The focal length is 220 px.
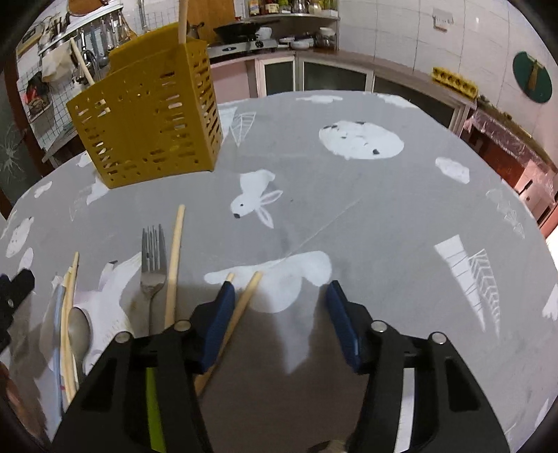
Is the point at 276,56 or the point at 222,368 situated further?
the point at 276,56

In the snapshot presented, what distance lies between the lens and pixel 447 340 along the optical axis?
0.184ft

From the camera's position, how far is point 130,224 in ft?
0.537

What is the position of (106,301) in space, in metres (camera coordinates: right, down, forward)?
(-0.131, 0.055, 0.117)

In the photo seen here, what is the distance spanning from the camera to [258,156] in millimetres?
211

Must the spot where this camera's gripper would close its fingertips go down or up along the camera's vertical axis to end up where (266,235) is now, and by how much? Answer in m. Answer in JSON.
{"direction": "up", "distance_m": 0.032}

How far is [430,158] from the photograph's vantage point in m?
0.212

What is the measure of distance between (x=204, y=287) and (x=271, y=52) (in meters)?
1.392

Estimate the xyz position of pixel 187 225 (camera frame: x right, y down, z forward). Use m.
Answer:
(-0.073, -0.003, 0.160)

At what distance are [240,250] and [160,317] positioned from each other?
0.235 feet

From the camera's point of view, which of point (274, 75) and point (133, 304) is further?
point (274, 75)

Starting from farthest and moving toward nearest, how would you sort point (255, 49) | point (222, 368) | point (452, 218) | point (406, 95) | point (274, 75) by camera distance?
1. point (274, 75)
2. point (255, 49)
3. point (406, 95)
4. point (452, 218)
5. point (222, 368)

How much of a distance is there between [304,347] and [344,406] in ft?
0.139

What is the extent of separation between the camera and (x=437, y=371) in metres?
0.045

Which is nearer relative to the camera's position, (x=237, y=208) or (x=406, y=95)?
(x=237, y=208)

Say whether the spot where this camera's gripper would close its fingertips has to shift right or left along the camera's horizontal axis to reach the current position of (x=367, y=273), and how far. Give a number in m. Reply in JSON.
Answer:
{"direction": "right", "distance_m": 0.055}

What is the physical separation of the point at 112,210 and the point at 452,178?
0.383 meters

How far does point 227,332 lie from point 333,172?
0.159m

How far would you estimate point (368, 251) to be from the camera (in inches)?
5.47

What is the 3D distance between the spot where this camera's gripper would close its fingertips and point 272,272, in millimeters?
11

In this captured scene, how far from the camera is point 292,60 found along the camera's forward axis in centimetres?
107.9

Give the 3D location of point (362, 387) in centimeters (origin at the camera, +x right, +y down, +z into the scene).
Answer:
(4.5, 8.5, 8.6)

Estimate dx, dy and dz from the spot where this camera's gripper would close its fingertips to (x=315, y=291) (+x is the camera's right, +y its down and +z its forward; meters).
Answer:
(0.020, 0.001, -0.005)

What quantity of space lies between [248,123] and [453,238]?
26.9 cm

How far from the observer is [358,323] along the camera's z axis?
7.9cm

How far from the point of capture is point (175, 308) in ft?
0.388

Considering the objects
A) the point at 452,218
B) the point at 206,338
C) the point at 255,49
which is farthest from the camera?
the point at 255,49
